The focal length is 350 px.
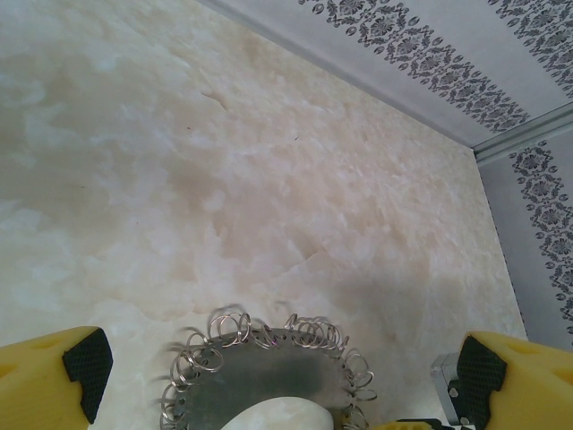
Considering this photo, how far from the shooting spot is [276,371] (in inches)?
11.10

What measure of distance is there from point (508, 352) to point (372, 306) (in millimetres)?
313

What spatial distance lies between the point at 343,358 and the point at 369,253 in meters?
0.12

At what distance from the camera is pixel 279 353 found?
289 millimetres

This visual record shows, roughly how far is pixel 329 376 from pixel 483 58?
0.52 m

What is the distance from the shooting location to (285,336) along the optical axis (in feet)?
0.98

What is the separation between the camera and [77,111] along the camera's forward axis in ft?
0.82

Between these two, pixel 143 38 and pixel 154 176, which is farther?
pixel 143 38

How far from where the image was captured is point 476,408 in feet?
0.28

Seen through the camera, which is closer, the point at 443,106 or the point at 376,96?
the point at 376,96

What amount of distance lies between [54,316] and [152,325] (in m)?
0.06

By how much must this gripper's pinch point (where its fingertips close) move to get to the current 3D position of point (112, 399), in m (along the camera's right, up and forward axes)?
(-0.102, -0.075, 0.115)

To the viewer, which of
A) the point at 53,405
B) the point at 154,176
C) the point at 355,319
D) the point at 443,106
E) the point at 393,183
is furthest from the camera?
the point at 443,106

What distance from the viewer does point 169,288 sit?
0.25 m

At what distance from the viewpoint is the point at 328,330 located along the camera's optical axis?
0.33 m

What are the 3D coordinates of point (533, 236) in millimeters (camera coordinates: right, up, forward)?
(505, -36, 696)

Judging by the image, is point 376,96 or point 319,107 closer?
point 319,107

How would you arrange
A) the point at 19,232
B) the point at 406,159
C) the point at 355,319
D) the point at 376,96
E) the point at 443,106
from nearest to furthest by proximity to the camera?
the point at 19,232, the point at 355,319, the point at 406,159, the point at 376,96, the point at 443,106

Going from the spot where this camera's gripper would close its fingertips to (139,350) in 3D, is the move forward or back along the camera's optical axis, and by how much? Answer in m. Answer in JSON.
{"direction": "forward", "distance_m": 0.133}

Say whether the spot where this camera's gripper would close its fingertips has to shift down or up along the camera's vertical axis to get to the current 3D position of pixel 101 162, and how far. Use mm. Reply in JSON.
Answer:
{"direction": "up", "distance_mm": 74}

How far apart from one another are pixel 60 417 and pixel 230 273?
0.690 ft

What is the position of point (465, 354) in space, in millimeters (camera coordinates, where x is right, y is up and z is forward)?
(48, -36, 92)

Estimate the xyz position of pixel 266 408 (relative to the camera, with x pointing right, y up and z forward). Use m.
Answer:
(-0.011, -0.145, 0.266)

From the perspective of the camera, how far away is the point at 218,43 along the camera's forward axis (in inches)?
14.17

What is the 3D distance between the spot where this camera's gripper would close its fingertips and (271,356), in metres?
0.20

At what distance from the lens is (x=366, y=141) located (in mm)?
476

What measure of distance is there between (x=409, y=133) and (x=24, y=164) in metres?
0.52
